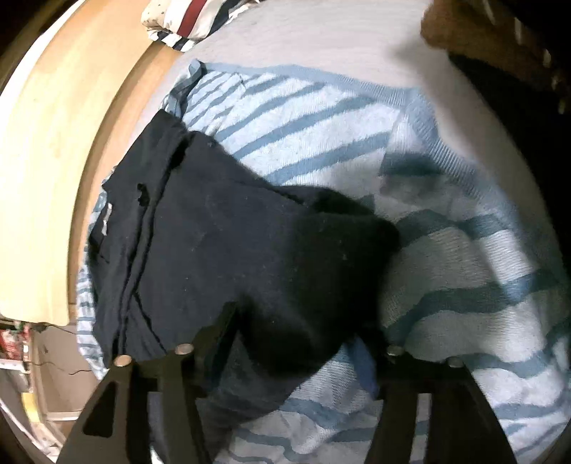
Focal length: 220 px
From this vantage point, how far off is pixel (269, 96)?
approximately 17.8 centimeters

From this vantage point, how far off is pixel (143, 84)?
approximately 38.1 centimeters

From this vantage point, how far off is pixel (325, 392)?
approximately 11.1 centimeters

From this vantage point, how far off is pixel (419, 91)?
approximately 10.3 centimeters

From this vantage point, how far off is pixel (289, 353)?
approximately 10.0 centimeters

From this vantage point, how far off is pixel (131, 128)?
approximately 43.3 centimeters

Estimate the camera's range to pixel (318, 86).
approximately 14.9 centimeters

Now find how far pixel (131, 128) is from pixel (419, 91).
approximately 65.4 centimeters

